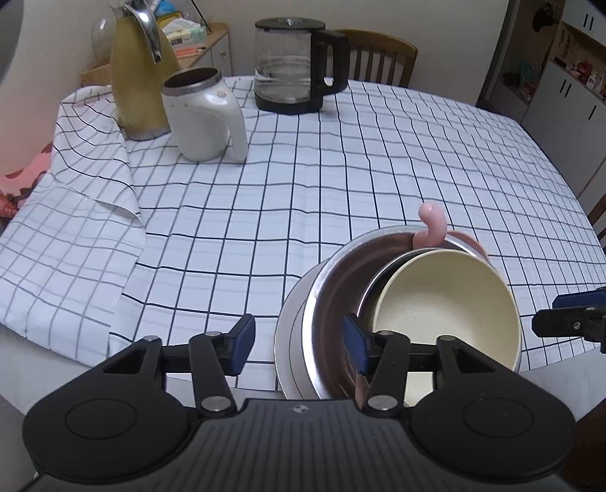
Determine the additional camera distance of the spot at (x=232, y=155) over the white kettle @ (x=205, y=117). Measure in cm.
8.8
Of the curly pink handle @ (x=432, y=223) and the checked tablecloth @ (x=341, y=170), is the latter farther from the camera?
Yep
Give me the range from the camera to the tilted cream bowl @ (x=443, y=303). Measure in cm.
17.9
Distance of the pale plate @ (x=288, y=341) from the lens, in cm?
24.1
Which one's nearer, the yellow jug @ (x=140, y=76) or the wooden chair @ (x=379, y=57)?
yellow jug
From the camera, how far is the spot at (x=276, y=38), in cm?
38.4
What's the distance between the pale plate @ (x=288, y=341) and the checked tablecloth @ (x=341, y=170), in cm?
27.7
